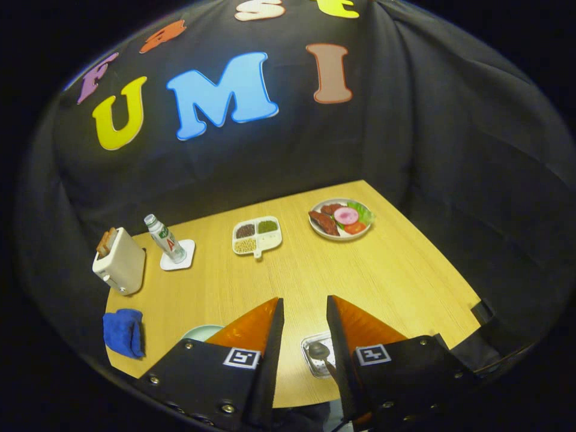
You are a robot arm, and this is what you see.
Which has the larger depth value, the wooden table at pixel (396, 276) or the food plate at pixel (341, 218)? The food plate
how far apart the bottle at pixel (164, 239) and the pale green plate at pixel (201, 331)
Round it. 0.29 m
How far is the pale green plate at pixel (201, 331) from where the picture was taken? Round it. 0.33 m
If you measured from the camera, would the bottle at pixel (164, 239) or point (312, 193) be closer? The bottle at pixel (164, 239)
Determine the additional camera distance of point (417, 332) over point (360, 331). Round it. 0.18 m
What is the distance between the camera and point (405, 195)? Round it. 0.69 m
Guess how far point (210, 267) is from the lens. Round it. 0.52 m
